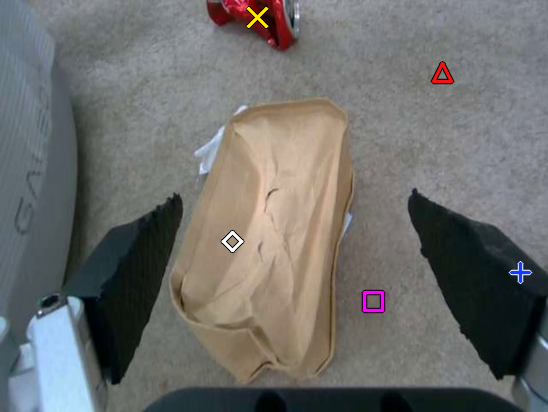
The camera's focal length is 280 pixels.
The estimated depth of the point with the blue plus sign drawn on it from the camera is 7 cm.
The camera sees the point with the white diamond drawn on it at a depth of 18 cm.
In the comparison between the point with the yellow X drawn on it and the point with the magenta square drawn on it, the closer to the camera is the point with the magenta square drawn on it.
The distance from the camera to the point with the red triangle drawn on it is 29 cm.
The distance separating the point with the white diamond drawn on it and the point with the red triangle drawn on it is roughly 27 cm.
